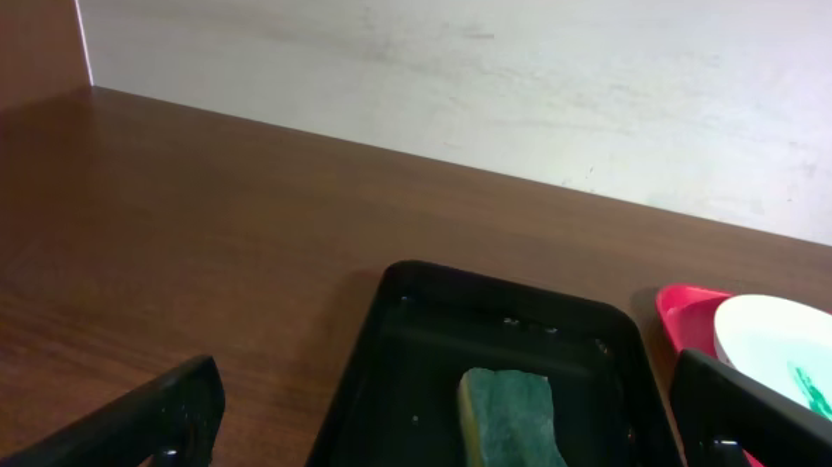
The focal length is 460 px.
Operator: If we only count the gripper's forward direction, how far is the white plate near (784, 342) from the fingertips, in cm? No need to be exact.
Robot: 24
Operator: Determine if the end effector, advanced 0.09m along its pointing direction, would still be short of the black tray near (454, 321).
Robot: yes
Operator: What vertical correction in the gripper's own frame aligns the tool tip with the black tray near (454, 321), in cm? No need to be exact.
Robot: down: 16
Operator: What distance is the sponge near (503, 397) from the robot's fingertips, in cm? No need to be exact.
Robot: 19
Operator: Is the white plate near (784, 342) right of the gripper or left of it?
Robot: right
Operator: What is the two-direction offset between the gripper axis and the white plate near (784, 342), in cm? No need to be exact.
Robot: right: 30, then down: 21
